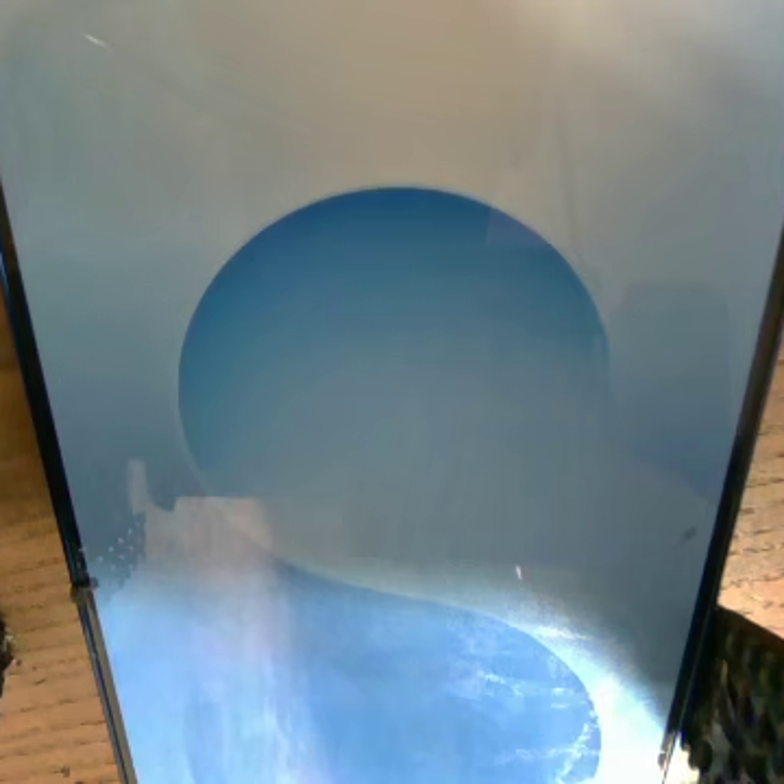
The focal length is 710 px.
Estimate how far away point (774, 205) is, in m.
0.069
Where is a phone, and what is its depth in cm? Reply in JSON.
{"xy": [397, 229], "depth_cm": 6.8}
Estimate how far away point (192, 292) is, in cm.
7.1
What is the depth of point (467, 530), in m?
0.082
